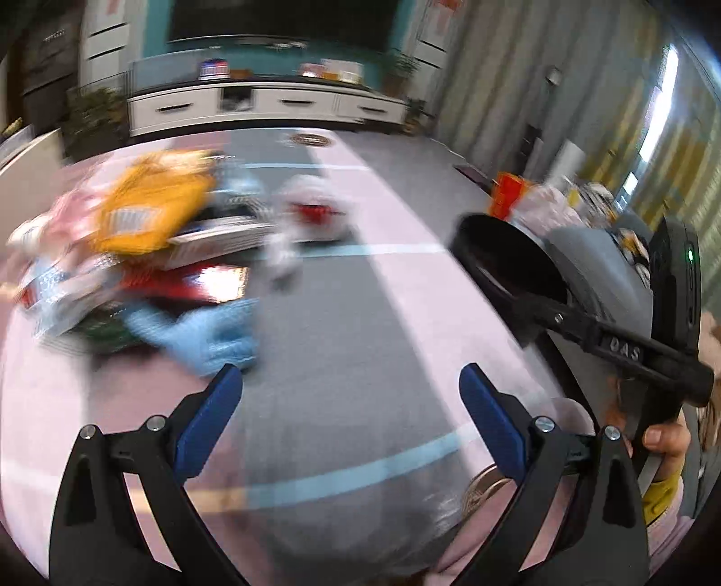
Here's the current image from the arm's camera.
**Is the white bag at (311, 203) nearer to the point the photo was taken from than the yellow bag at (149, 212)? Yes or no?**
No.

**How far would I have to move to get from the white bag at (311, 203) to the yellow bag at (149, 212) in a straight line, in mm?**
154

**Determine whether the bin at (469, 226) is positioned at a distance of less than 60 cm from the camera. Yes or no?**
Yes.

